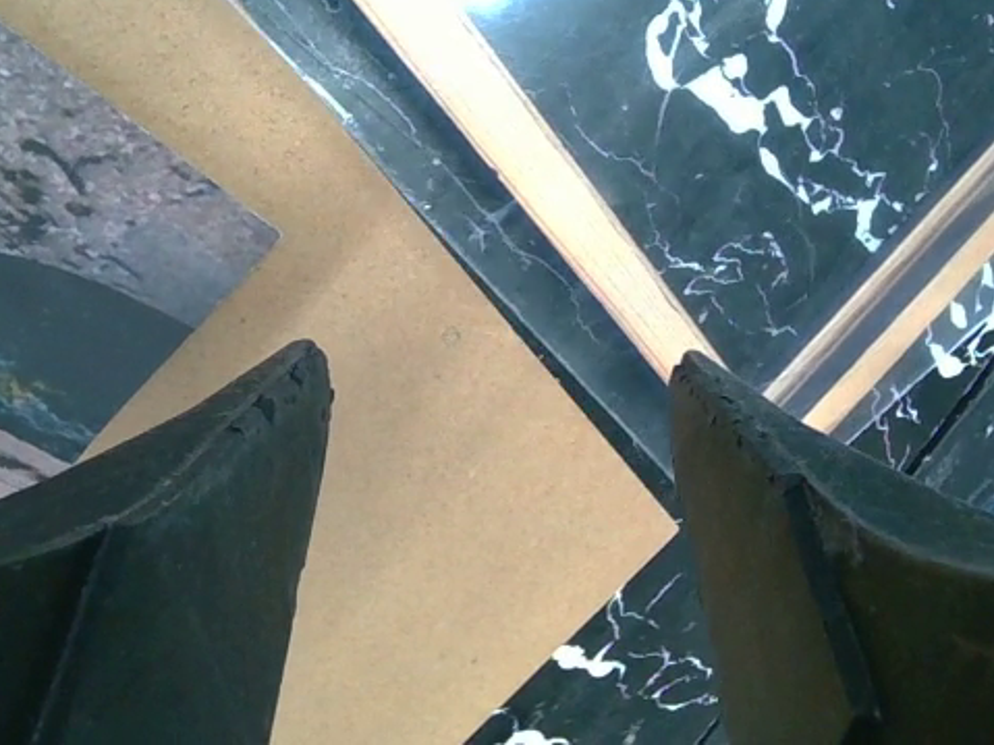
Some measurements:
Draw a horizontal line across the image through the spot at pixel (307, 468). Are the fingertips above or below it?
above
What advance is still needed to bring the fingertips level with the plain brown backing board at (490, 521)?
21 mm
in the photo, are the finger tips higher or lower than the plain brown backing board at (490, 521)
higher
